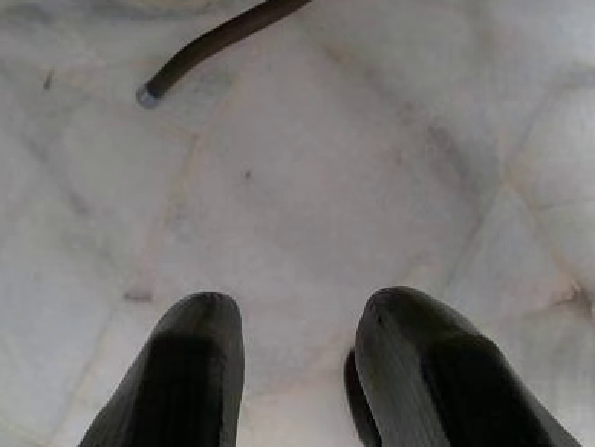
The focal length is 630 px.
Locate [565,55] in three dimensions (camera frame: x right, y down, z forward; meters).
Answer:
(0.283, -0.177, 0.698)

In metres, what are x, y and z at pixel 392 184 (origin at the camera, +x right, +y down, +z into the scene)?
(0.101, -0.041, 0.692)

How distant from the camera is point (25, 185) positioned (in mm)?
736

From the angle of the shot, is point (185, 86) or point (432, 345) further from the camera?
point (185, 86)

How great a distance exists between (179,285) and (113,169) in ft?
0.522

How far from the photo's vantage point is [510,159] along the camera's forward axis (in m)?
0.684

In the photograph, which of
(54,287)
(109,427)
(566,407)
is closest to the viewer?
(109,427)

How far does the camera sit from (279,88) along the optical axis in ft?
2.369

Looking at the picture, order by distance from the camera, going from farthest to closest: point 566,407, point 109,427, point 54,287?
point 54,287 > point 566,407 > point 109,427

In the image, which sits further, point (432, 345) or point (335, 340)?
point (335, 340)

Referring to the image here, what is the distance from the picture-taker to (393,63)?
0.714 metres

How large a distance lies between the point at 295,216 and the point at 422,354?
0.623 metres

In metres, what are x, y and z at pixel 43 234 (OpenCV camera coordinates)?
(-0.300, 0.014, 0.722)

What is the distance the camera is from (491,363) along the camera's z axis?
0.072 meters

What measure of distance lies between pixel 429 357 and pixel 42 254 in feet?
2.363

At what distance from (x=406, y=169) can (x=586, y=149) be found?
7.30 inches

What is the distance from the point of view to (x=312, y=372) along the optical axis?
0.663 meters

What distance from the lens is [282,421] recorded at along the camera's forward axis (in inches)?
25.79

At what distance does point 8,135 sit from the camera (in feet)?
2.474

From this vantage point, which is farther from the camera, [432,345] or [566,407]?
[566,407]

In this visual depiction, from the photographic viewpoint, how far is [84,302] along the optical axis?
70.3cm

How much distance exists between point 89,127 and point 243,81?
192mm

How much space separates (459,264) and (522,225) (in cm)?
7.6
